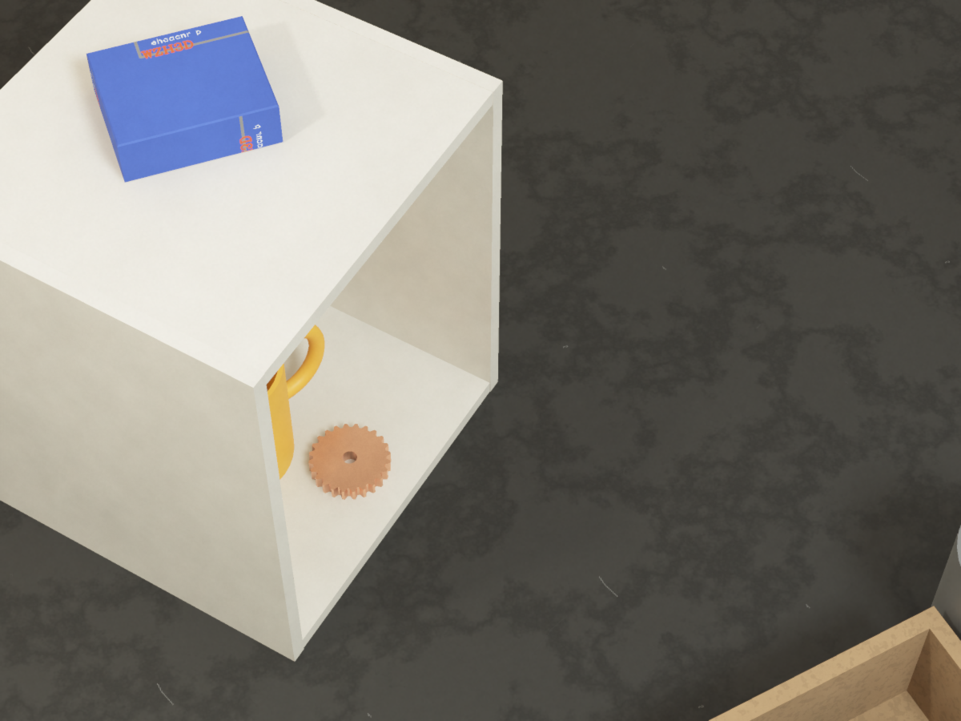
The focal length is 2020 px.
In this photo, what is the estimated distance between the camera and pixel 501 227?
135.1cm

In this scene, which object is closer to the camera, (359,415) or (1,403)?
(1,403)

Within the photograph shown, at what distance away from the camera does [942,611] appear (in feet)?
3.629

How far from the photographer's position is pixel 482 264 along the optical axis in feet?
3.853

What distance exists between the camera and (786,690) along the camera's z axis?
1065 millimetres

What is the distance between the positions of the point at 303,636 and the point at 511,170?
15.14 inches

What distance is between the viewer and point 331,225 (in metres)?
1.001

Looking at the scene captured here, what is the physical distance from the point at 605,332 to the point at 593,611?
205 millimetres

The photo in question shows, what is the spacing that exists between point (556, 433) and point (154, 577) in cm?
26.1

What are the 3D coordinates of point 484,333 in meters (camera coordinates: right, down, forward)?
(0.003, -0.016, 1.226)

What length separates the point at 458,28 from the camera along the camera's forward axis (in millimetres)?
1463

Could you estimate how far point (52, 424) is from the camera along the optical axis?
3.603 ft

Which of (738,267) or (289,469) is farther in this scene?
(738,267)

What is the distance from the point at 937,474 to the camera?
1.235m

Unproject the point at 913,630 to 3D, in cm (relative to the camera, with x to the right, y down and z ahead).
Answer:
(23.2, 14.5, 108.6)

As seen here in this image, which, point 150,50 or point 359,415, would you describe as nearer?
point 150,50

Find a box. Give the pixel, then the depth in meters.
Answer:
[185, 98], 1.014 meters

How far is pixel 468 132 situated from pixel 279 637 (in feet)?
1.015
